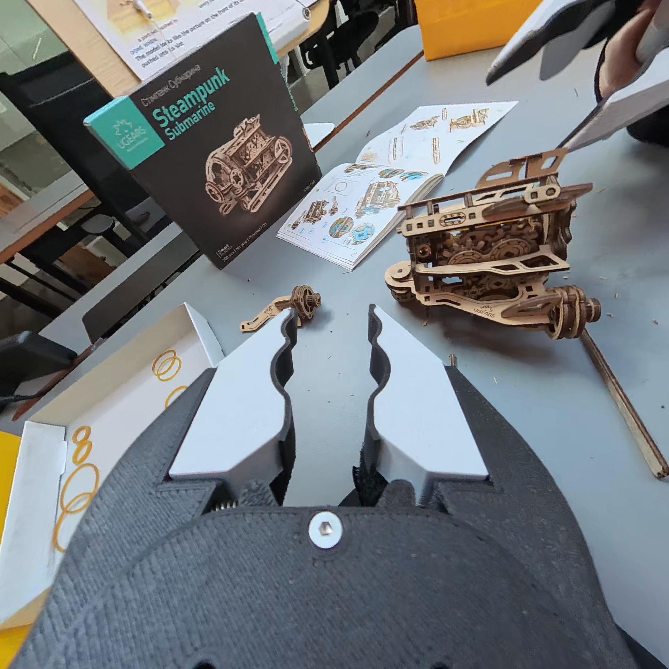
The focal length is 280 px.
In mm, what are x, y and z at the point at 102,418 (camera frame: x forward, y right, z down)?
(282, -232, 85)

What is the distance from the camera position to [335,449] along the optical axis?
0.187 meters

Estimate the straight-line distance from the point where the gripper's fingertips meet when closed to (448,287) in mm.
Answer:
83

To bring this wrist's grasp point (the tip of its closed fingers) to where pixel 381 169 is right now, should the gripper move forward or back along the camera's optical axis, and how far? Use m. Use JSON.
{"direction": "forward", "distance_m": 0.186}

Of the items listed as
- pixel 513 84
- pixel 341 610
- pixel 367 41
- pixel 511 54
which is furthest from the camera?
pixel 367 41

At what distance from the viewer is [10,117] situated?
8.115 ft

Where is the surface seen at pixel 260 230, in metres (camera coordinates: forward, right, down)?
(0.374, -0.099, -0.138)

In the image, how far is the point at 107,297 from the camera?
0.437 meters

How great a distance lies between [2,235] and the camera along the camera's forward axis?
1.260 m

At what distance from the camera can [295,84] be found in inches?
154.77

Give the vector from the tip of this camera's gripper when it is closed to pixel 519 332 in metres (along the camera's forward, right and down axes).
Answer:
(0.035, 0.124, 0.013)

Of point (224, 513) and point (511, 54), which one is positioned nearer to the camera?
point (224, 513)

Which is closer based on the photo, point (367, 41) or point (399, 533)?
point (399, 533)

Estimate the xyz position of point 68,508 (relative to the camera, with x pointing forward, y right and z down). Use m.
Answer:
(0.233, -0.221, 0.145)

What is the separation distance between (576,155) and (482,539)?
0.350m

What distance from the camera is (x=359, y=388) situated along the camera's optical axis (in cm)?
20.5

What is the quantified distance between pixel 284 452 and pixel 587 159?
1.151 feet

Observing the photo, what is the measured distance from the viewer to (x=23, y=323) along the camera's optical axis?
8.216ft

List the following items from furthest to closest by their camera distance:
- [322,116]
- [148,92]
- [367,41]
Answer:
[367,41] > [322,116] > [148,92]

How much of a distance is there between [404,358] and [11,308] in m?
4.226

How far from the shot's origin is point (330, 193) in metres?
0.347

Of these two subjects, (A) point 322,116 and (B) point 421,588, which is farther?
(A) point 322,116

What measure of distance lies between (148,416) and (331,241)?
251 millimetres

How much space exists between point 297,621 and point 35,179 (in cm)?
418.5

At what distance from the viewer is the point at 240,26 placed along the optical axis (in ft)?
0.872

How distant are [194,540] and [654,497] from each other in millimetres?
189

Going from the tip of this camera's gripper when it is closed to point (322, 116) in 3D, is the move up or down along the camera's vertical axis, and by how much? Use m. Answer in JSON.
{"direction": "up", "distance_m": 0.412}
